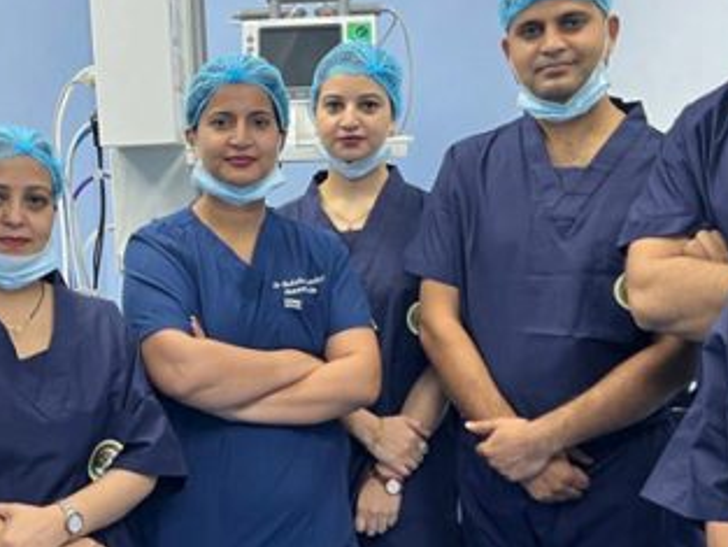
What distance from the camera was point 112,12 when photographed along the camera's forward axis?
6.70 ft

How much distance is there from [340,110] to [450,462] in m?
0.63

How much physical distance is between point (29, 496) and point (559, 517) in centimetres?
78

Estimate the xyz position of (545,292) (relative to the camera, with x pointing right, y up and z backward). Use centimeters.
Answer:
(27, -3, -175)

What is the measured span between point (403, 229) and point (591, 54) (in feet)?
1.43

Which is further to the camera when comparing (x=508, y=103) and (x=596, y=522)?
(x=508, y=103)

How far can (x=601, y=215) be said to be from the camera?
1753 mm

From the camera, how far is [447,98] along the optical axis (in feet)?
10.5

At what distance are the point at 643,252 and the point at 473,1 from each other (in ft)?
5.50

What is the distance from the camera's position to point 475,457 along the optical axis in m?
1.82

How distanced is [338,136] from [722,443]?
942 millimetres

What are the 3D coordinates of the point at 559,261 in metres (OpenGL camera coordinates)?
(0.29, 0.02, -1.75)

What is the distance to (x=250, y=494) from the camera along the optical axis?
1.65m

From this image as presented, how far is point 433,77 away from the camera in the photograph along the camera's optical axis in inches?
128

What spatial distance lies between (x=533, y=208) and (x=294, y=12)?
1.10 meters

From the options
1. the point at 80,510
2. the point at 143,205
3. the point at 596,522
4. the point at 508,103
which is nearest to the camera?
the point at 80,510

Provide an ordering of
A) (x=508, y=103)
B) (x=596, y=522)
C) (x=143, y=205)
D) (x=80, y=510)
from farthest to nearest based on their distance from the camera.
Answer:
(x=508, y=103)
(x=143, y=205)
(x=596, y=522)
(x=80, y=510)

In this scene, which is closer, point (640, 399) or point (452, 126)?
point (640, 399)

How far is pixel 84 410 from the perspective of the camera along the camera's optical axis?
4.83 ft

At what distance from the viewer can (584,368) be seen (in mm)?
1734

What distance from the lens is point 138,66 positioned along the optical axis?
204 centimetres

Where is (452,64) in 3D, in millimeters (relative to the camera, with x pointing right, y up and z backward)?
(235, 566, -3171)

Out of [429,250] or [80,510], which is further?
[429,250]
